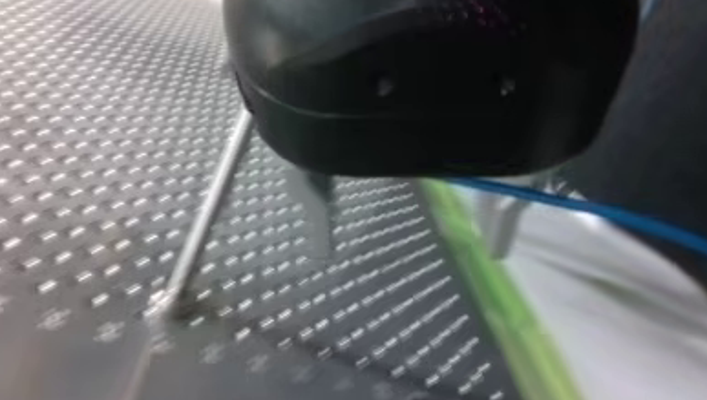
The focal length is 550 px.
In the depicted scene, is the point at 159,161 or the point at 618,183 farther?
the point at 618,183

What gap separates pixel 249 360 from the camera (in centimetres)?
23.4

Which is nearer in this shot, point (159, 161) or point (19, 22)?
point (159, 161)

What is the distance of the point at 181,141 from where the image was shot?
381 millimetres

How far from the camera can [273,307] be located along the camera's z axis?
0.27 meters

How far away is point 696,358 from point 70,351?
487 millimetres

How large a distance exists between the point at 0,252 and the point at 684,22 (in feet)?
2.79

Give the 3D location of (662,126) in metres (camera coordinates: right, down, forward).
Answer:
(0.418, -0.099, 0.749)

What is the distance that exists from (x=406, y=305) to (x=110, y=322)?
16.6cm

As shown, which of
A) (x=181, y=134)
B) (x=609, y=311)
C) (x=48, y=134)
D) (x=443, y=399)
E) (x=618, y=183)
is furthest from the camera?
(x=618, y=183)

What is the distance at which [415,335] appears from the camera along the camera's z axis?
11.95 inches

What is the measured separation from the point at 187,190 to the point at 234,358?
0.422 feet

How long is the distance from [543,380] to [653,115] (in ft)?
1.90

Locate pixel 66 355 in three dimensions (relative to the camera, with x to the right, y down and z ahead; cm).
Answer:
(-10.1, 5.5, 19.8)

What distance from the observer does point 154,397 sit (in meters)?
0.20

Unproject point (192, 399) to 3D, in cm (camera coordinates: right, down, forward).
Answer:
(-5.9, 7.4, 20.5)

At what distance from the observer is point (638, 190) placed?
0.76 meters

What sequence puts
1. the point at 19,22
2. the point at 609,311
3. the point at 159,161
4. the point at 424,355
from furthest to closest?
the point at 609,311
the point at 19,22
the point at 159,161
the point at 424,355

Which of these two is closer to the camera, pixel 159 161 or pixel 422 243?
pixel 159 161

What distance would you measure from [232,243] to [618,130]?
692 mm

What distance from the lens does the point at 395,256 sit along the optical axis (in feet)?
1.22

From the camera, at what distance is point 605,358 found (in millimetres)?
385

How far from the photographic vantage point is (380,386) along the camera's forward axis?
0.26m
